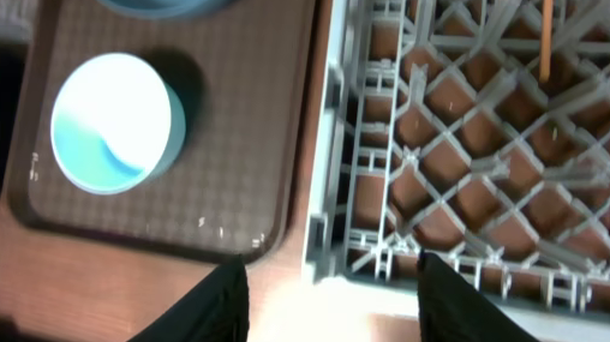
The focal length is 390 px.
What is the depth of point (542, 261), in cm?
29.0
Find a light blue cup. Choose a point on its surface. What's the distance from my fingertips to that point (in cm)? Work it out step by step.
Where the fingertips would meet: at (323, 286), depth ≈ 9.5 cm
Light blue cup: at (118, 121), depth ≈ 37.9 cm
Ahead = object depth - fingertip depth = 37.9 - 9.5 = 28.4 cm
Right of the fingertips ≈ -20.1 cm
Down from the fingertips ≈ -5.6 cm
Distance = √(ahead² + right² + down²) = √(28.4² + (-20.1)² + (-5.6)²) = 35.2 cm
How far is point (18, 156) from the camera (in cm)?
39.7
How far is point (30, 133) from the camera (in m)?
0.402
